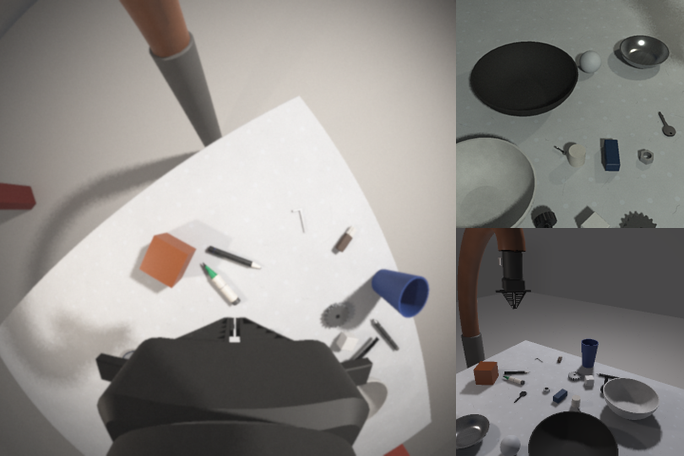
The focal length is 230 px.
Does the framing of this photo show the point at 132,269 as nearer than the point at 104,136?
Yes

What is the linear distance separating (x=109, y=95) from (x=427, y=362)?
10.497 feet

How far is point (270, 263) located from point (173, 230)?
6.44 inches

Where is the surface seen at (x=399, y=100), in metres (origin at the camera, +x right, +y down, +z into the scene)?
(1.167, -0.876, 1.092)

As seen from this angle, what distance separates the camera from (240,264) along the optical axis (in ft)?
1.178

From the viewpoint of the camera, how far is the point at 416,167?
111.2 cm

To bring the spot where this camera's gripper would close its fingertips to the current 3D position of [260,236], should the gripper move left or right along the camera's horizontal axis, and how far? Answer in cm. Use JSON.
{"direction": "right", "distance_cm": 4.7}

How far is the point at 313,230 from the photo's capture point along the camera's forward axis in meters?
0.348

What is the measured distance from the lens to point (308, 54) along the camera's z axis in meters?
1.124

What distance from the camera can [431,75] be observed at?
40.83 inches

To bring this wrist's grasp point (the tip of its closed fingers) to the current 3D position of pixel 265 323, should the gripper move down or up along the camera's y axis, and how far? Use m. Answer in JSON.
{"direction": "down", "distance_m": 0.109}

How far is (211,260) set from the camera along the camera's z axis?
14.26 inches

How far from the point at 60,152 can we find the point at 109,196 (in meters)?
0.581

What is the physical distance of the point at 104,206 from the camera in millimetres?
1263

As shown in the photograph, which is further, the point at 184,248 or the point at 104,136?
the point at 104,136

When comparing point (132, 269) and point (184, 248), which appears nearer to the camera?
point (184, 248)

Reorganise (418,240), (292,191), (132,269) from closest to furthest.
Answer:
(292,191)
(132,269)
(418,240)

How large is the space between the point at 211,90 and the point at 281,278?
1228 mm

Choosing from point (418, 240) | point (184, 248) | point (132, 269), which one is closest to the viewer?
point (184, 248)

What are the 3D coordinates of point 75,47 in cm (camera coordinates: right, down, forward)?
(-132.7, -154.6, 122.7)

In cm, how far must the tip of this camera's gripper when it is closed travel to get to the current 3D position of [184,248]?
21.5

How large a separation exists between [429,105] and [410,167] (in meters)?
0.620

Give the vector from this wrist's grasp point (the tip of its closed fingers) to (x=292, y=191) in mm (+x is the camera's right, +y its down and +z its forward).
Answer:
(98, -109, 224)

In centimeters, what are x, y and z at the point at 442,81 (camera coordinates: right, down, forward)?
(179.5, -124.4, 103.0)

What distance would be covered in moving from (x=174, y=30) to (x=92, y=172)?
4.146ft

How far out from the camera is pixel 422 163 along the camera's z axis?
1.106m

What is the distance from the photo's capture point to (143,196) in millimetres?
365
